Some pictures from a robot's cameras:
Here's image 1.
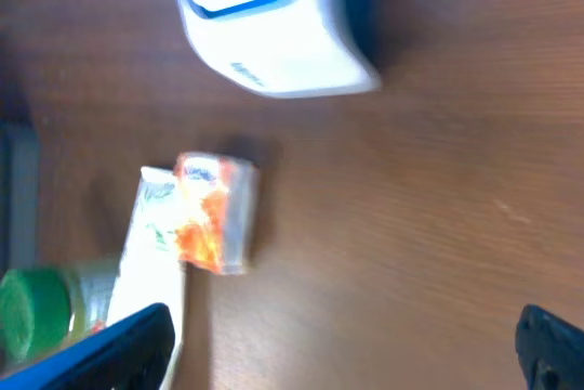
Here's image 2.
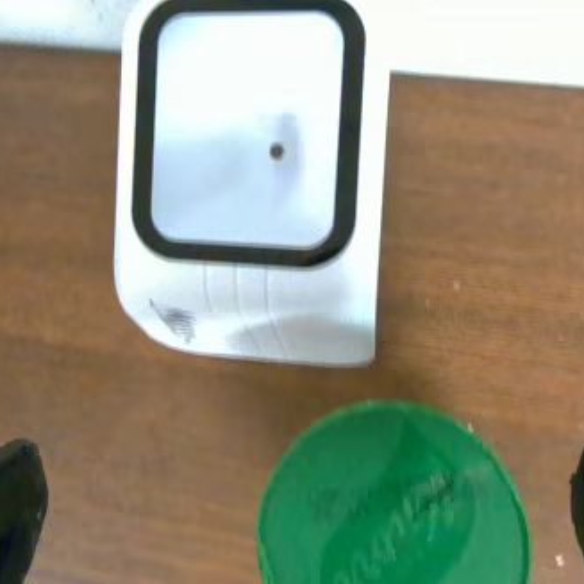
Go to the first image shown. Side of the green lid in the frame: left.
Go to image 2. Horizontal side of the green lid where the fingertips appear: left
